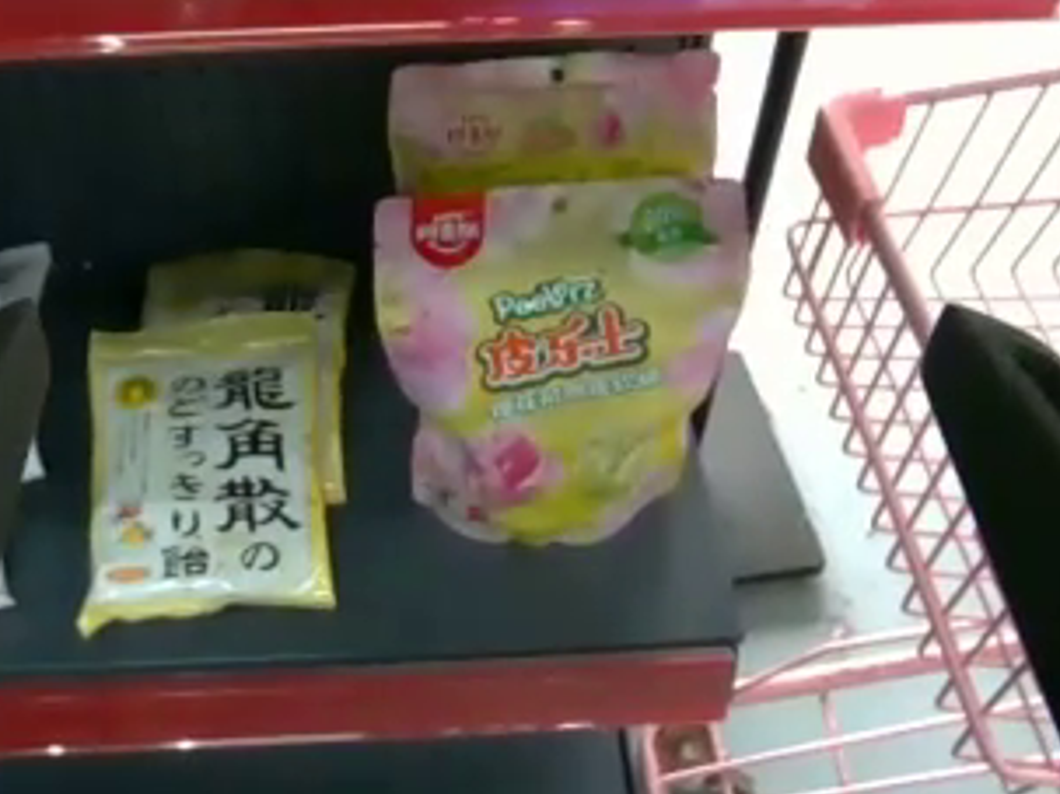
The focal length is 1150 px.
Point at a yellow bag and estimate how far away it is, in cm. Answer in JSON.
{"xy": [211, 466], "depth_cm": 62.4}
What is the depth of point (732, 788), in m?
0.966
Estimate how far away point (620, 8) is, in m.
0.271
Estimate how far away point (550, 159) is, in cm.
59.2
